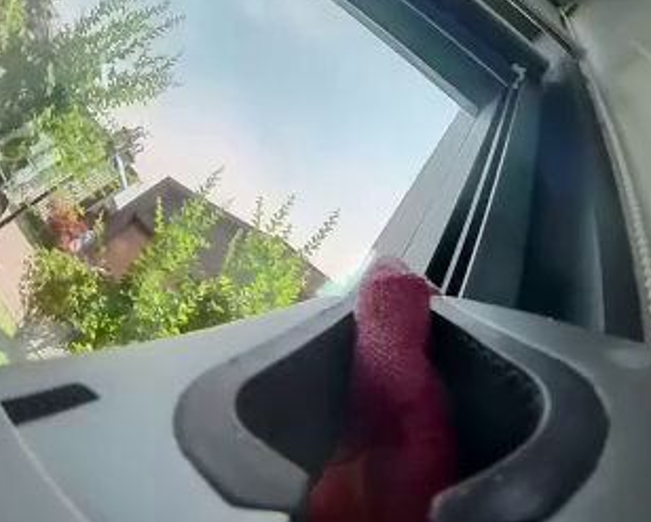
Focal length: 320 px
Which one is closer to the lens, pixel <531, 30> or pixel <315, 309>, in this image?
Pixel <315, 309>
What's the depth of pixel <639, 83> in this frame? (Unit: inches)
6.4 inches
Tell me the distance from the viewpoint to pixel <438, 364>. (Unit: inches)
3.8 inches
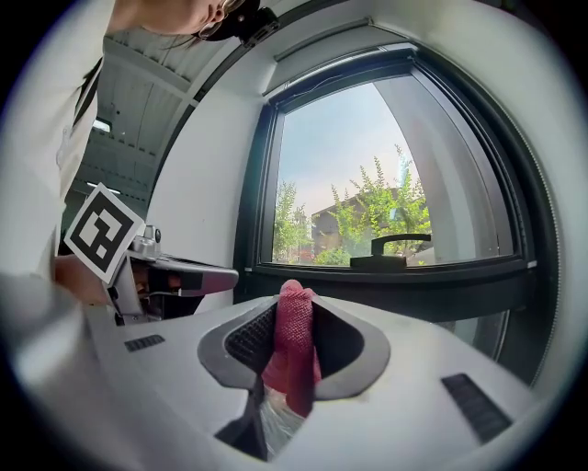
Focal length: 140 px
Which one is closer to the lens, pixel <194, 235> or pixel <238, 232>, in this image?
Pixel <194, 235>
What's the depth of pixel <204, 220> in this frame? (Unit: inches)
12.4 inches
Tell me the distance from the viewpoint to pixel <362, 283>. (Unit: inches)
9.3 inches
